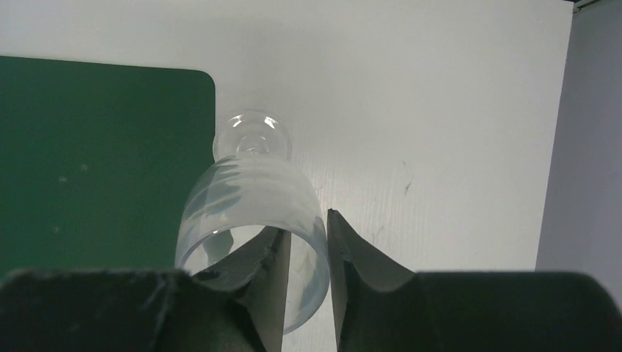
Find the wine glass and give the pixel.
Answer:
[249, 191]

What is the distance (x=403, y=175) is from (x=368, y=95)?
0.086 meters

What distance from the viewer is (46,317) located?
3.1 centimetres

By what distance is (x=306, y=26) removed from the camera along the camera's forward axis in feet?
0.936

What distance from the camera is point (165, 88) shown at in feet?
0.892

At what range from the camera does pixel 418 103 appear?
12.12 inches

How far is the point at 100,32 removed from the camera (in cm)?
26.1

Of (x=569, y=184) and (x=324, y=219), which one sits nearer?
(x=324, y=219)

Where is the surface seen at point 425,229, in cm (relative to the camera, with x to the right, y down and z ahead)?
(12.2, 5.6, 32.2)

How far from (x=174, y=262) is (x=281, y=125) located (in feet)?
0.521

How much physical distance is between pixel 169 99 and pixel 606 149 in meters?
0.435

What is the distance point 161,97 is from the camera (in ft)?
0.892

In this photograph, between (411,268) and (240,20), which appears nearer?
(240,20)

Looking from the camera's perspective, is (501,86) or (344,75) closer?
(344,75)

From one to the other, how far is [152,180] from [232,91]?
10.6cm

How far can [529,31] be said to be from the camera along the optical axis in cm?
31.9

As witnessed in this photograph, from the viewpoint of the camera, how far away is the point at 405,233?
1.047 ft

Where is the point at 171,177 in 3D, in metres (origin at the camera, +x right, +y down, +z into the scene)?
(-0.121, 0.002, 0.279)
